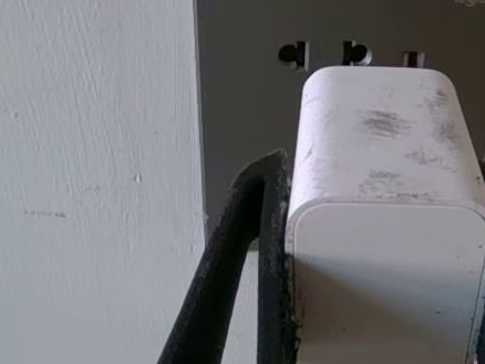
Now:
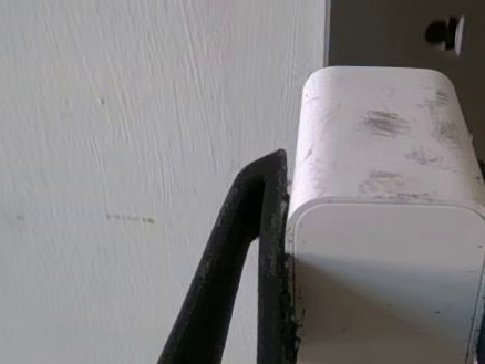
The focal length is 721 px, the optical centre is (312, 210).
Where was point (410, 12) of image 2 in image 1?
[265, 38]
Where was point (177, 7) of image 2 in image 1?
[74, 35]
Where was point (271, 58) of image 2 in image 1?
[157, 76]
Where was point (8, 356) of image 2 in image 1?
out of view
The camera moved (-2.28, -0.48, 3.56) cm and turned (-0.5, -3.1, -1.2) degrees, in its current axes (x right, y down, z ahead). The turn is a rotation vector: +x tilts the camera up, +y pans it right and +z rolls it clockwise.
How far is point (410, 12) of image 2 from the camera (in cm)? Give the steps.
In image 1: (265, 38)
Lens distortion: small
With the camera's turn undone = (265, 38) rotated by (0.5, 3.1, 1.2) degrees = (308, 31)
Parallax in x = 308 - 410 = -102 px
Pixels from centre = 308 - 312 = -4 px
Depth = (focal length * move right - pixels from centre * move ahead) / parallax = (721 * (-2.28) - (-4) * 3.56) / (-102) = (-1643.88 - (-14.24)) / (-102) = -1629.64 / (-102) = 16.0 cm
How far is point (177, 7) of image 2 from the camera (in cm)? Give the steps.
In image 1: (74, 35)
Lens distortion: small
With the camera's turn undone = (74, 35) rotated by (0.5, 3.1, 1.2) degrees = (120, 27)
Parallax in x = 120 - 177 = -57 px
Pixels from centre = 120 - 312 = -192 px
Depth = (focal length * move right - pixels from centre * move ahead) / parallax = (721 * (-2.28) - (-192) * 3.56) / (-57) = (-1643.88 - (-683.52)) / (-57) = -960.36 / (-57) = 16.8 cm
